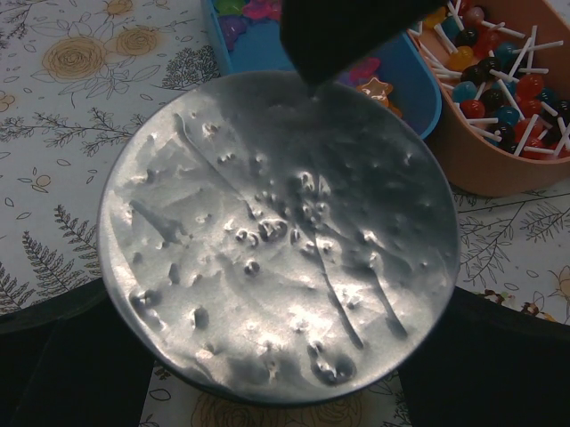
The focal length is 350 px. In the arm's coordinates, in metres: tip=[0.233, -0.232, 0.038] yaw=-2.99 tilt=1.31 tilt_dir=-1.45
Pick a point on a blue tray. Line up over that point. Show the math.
Blue tray: at (258, 51)
Spot straight below the gripper: (274, 258)
Error right in the picture: about -0.009 m
Error up in the picture: about 0.151 m
Picture right, in the arm's axes = (cos(yaw), sin(yaw)) = (cos(-2.99), sin(-2.99)) = (-0.989, -0.151)
Picture up, in the arm's axes = (-sin(yaw), cos(yaw)) = (0.151, -0.989)
Move = error right * picture right + error up * picture up = -0.009 * (-0.989, -0.151) + 0.151 * (0.151, -0.989) = (0.032, -0.148) m
Target = tip + move = (0.233, -0.232) + (0.032, -0.148) = (0.265, -0.380) m
Distance to move = sqrt(0.032^2 + (-0.148)^2) = 0.151 m
Lined up to begin with (within 0.02 m)? 0.151 >= 0.02, so no
